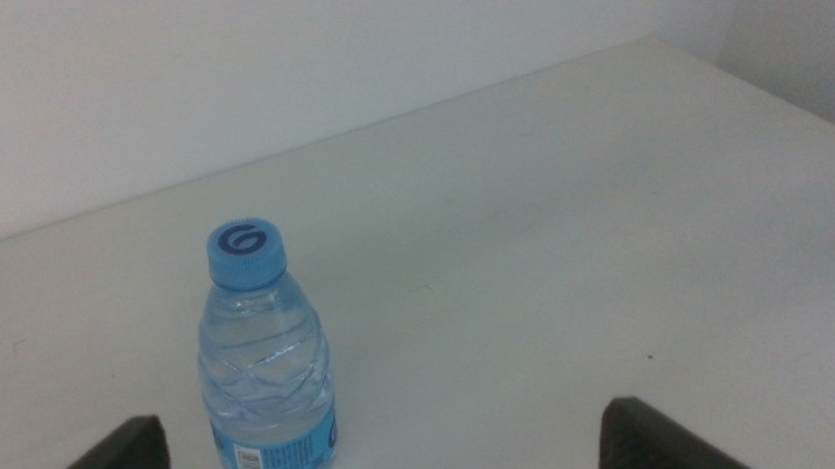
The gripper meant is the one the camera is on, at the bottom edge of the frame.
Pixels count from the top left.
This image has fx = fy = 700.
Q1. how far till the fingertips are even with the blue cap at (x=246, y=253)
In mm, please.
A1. 175 millimetres

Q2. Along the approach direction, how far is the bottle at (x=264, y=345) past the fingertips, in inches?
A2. 7.0 inches

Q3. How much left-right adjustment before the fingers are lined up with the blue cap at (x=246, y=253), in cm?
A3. 5.4 centimetres to the left

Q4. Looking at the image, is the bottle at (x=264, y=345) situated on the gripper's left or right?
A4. Left

